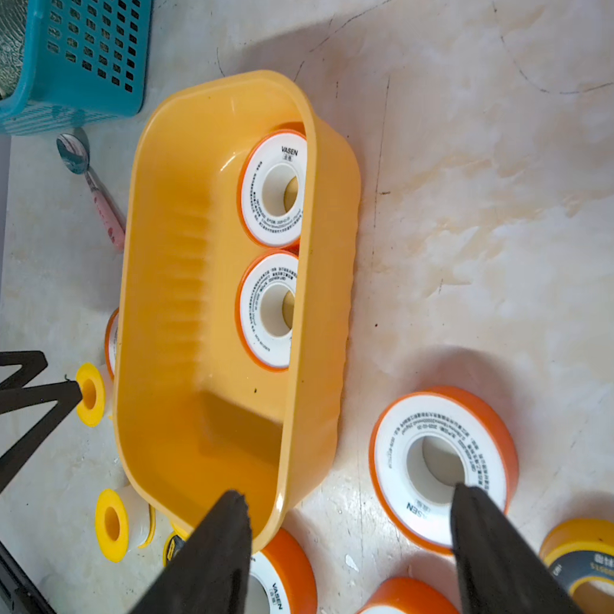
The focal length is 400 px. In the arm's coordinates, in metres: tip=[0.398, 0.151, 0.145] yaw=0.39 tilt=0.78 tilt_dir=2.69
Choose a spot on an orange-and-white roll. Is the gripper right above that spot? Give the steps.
Orange-and-white roll: pixel (421, 456)
Spot straight below the gripper: (481, 422)
Error right in the picture ≈ -0.036 m
Error up in the picture ≈ -0.023 m
Picture right, in the arm's axes = (cos(yaw), sin(yaw)) = (cos(0.39), sin(0.39)) = (0.925, 0.380)
Picture up, in the arm's axes = (-sin(yaw), cos(yaw)) = (-0.380, 0.925)
Move = error right * picture right + error up * picture up = -0.036 * (0.925, 0.380) + (-0.023) * (-0.380, 0.925) = (-0.025, -0.035) m
New position = tip + move = (0.398, 0.151) + (-0.025, -0.035) = (0.373, 0.116) m
Distance to move = sqrt((-0.025)^2 + (-0.035)^2) = 0.043 m
Lined up (within 0.02 m)? 0.043 >= 0.02, so no
